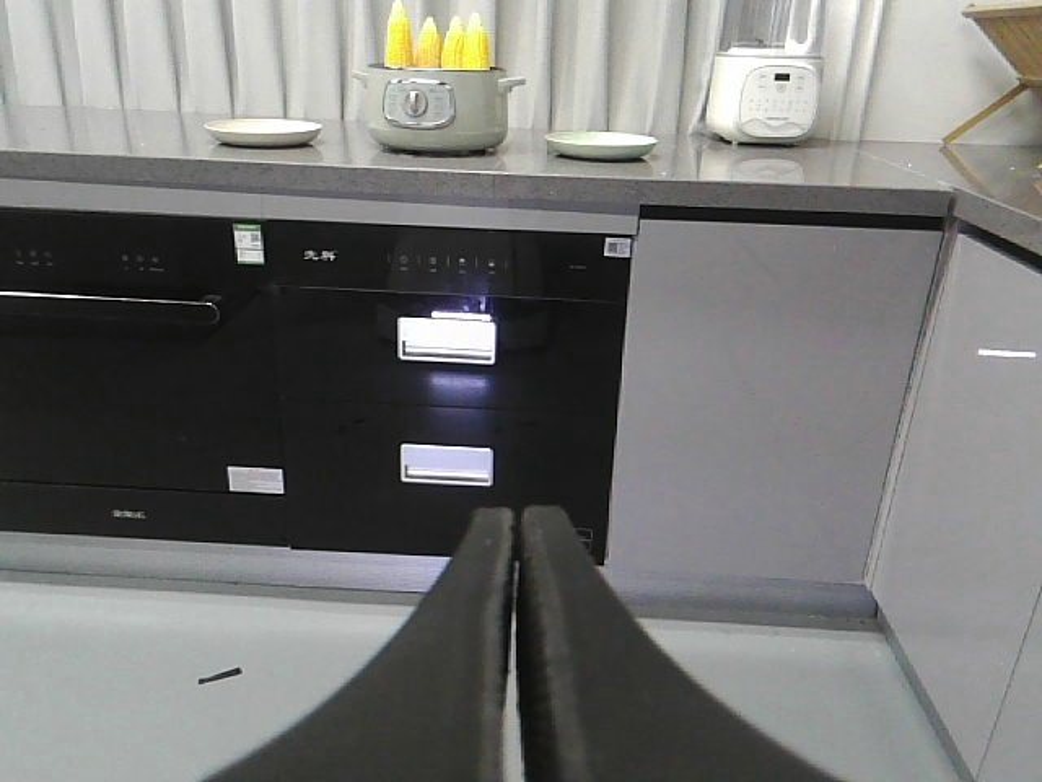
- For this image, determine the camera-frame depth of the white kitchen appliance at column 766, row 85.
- It's about 155.5 centimetres away.
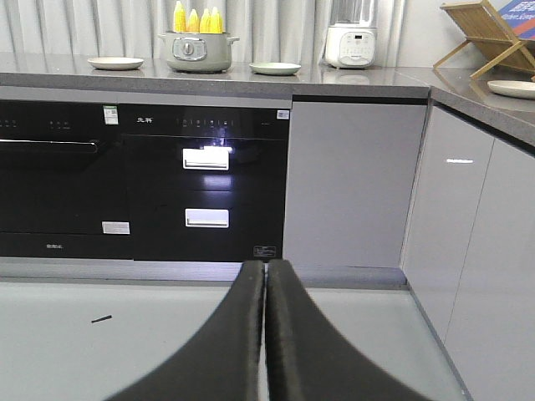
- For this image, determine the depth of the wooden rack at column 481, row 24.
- It's about 158.2 centimetres away.
